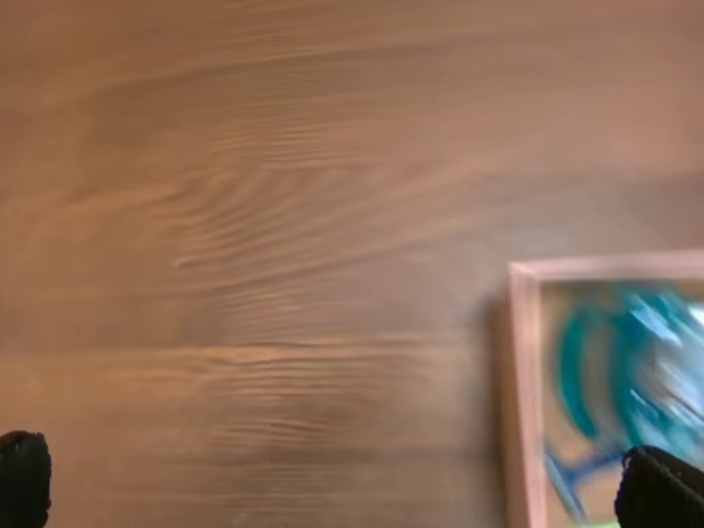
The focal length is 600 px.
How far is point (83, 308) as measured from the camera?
428 millimetres

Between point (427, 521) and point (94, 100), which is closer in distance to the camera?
point (427, 521)

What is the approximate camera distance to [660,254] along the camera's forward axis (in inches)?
15.36

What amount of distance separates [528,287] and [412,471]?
156mm

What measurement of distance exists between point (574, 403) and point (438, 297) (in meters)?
0.106

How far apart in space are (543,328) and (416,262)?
0.300 feet

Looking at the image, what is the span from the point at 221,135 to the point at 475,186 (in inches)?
7.41

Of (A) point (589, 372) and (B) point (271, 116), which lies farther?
(B) point (271, 116)

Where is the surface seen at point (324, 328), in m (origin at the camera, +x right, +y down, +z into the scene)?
(-0.019, 0.043, 0.406)

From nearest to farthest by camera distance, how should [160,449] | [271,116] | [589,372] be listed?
1. [589,372]
2. [160,449]
3. [271,116]

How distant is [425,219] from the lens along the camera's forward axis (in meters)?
0.411

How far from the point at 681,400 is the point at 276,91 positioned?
335 mm

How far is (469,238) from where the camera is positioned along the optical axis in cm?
40.6

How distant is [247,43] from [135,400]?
10.85 inches

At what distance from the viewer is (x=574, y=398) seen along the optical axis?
1.225 ft

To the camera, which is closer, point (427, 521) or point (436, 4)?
point (427, 521)

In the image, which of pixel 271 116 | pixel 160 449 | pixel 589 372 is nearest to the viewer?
pixel 589 372

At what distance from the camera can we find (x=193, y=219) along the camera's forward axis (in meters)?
0.430

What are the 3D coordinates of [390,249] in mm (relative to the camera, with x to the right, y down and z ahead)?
(26, -10, 410)

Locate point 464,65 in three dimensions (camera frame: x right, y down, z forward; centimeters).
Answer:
(8.0, -14.2, 42.8)

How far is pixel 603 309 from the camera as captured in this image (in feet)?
1.221

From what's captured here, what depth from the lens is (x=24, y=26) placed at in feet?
1.567

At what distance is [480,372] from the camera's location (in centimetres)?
39.0
